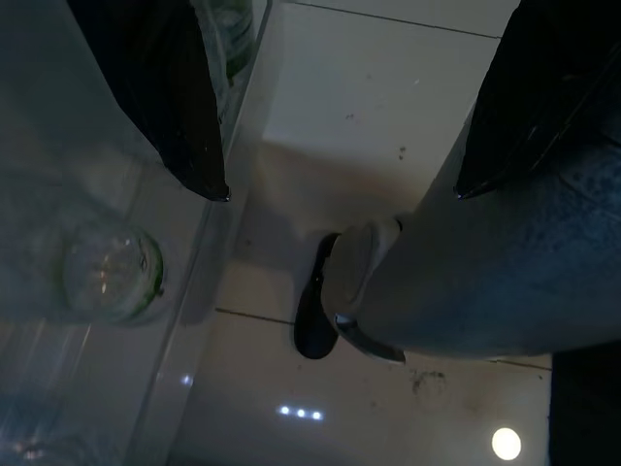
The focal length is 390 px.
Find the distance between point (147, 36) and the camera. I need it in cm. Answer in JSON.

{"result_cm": 6.8}

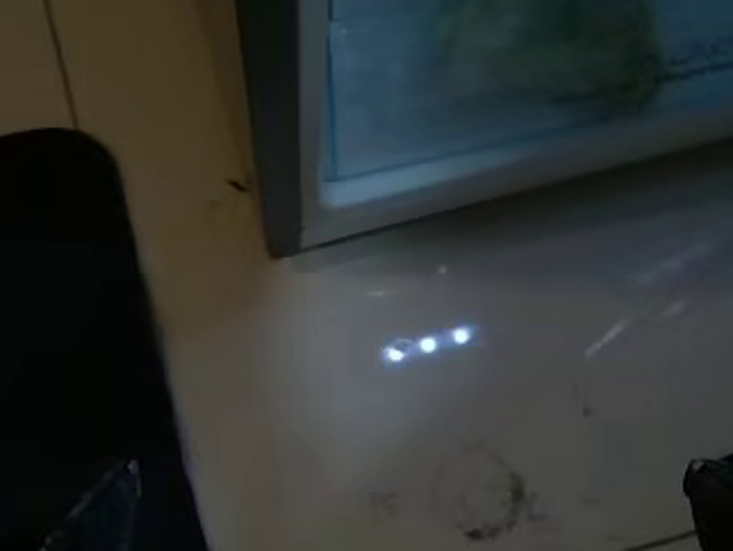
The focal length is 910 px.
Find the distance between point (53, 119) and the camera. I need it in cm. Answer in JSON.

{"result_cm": 68.5}

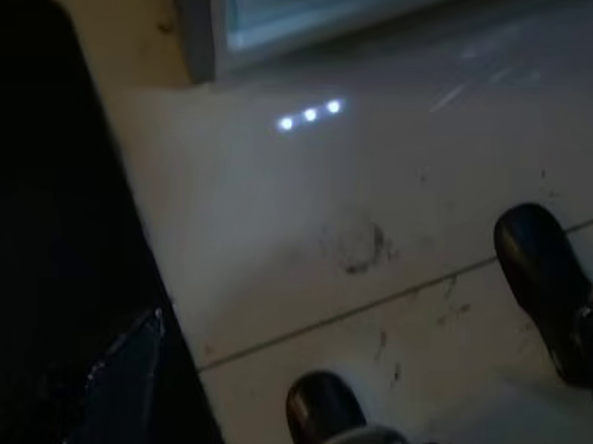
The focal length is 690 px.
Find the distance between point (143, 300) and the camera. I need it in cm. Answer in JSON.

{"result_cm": 65.1}

